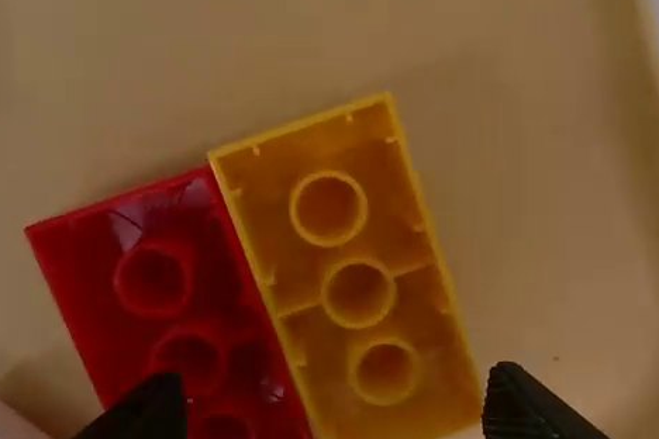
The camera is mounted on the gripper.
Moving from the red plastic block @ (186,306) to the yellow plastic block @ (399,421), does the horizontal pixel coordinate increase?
yes
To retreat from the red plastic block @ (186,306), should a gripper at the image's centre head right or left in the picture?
right
